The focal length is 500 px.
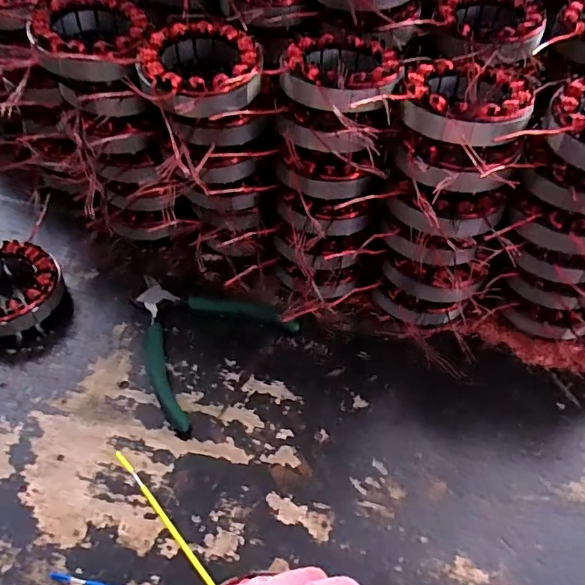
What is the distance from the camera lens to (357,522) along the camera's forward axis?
327 mm

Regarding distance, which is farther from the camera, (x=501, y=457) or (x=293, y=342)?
(x=293, y=342)

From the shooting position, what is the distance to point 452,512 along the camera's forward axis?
13.17 inches

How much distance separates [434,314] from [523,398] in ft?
0.31

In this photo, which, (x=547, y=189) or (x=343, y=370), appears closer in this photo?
(x=547, y=189)

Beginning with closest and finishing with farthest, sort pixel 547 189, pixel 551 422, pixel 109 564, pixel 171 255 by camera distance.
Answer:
pixel 109 564 < pixel 547 189 < pixel 551 422 < pixel 171 255

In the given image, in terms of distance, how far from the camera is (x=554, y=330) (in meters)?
0.41

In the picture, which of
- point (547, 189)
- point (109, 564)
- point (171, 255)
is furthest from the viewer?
point (171, 255)

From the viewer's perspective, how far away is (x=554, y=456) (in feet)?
1.19

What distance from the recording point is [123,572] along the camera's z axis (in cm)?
30.1

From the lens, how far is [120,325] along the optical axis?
42.2cm

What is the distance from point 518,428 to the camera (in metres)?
0.38

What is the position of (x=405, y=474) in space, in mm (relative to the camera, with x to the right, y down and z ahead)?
(80, 128, 350)

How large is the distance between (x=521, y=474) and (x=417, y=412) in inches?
3.21

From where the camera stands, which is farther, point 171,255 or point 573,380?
point 171,255

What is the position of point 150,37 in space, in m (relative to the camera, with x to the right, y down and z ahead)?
(-0.103, -0.184, 0.358)

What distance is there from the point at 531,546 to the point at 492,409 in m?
0.10

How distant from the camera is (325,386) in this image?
1.291 ft

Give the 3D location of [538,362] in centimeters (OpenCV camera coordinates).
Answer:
(20.5, 5.8, 41.3)

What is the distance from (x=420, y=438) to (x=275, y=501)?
11.7 centimetres

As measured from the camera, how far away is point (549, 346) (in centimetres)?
41.5

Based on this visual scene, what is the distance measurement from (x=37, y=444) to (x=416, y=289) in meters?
0.30

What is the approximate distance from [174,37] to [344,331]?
264mm
